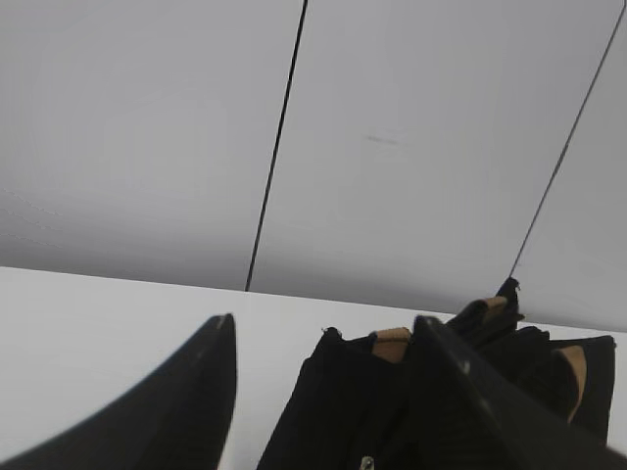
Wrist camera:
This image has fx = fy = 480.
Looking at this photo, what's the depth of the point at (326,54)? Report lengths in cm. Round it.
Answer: 57cm.
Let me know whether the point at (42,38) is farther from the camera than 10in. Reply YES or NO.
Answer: YES.
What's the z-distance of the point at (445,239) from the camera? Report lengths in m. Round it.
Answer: 0.69m.
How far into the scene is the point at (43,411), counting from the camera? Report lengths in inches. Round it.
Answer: 16in.
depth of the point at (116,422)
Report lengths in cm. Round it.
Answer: 7cm.
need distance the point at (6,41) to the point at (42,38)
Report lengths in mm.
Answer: 40mm.
